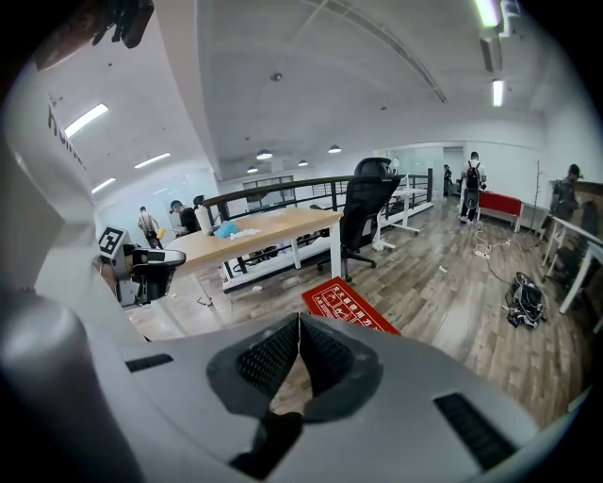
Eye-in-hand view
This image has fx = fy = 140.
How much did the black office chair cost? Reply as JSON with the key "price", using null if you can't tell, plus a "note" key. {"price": null, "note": "can't tell the price from the photo"}
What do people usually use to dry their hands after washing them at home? A towel
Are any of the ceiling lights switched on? Yes, several of the ceiling lights are lit.
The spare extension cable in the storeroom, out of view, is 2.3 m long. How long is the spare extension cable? 2.3 m
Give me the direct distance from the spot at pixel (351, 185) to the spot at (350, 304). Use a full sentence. A string stretched from the spot at pixel (351, 185) to the spot at (350, 304) would measure 72cm.
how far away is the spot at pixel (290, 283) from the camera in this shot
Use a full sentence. Along the camera's viewing axis, the spot at pixel (290, 283) is 153cm out.
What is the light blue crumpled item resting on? It's on top of the wooden table.
